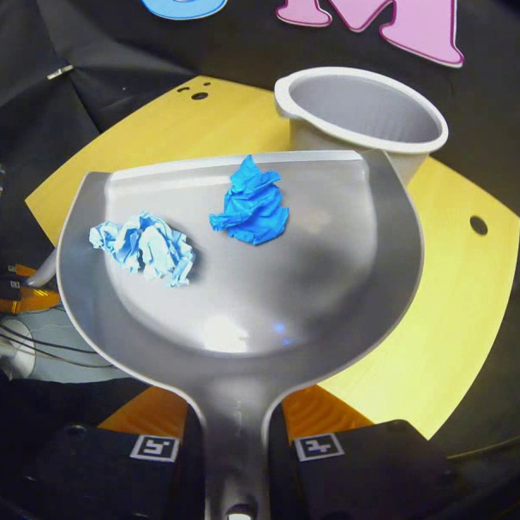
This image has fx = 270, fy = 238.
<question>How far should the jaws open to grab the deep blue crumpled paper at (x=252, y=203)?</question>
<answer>Just about 4.3 cm.</answer>
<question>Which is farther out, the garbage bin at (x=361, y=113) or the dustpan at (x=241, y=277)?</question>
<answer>The garbage bin is deeper.</answer>
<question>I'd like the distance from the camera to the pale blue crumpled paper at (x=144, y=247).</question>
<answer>It's roughly 16.7 cm from the lens.</answer>
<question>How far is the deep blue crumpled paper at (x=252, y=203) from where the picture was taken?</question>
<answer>16.6 cm from the camera.</answer>
